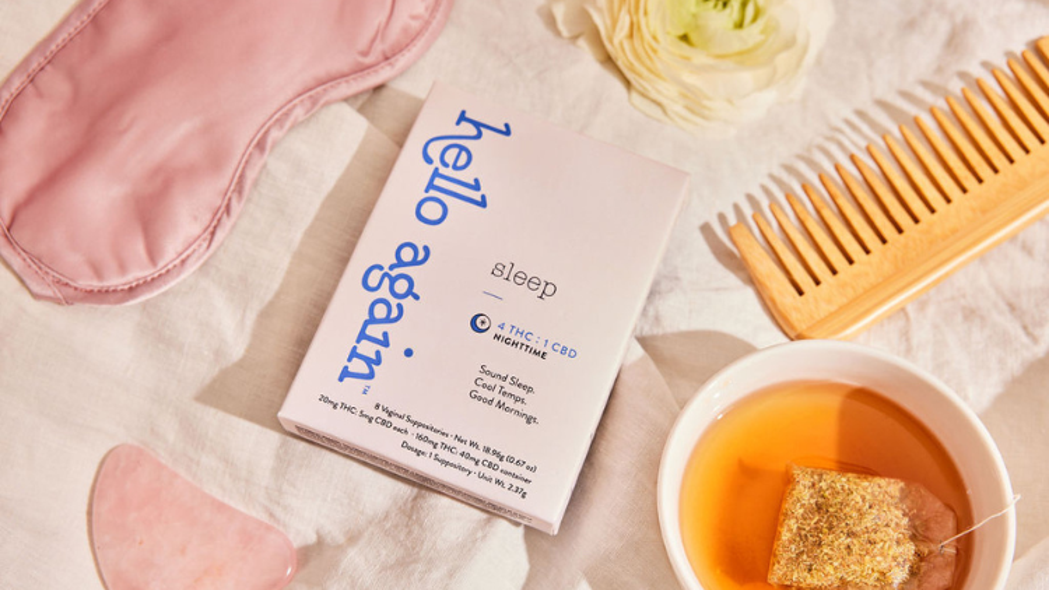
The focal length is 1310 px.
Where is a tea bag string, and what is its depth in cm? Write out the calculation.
Pixel: (979, 524)
Edge pixels: (937, 548), (1018, 499)
Size in pixels = sqrt((1018 - 937)^2 + (548 - 499)^2) = 95 px
Real size ≈ 2.7 cm
Depth = focal length * real size / size in pixels = 1310 * 2.7 / 95 = 37.2 cm
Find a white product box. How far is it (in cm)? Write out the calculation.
Pixel: (486, 308)
Edge pixels: (406, 476), (569, 132)
Size in pixels = sqrt((569 - 406)^2 + (476 - 132)^2) = 381 px
Real size ≈ 11.6 cm
Depth = focal length * real size / size in pixels = 1310 * 11.6 / 381 = 39.9 cm
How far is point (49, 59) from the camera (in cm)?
42.6
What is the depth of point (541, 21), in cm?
45.2
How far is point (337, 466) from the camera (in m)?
0.41
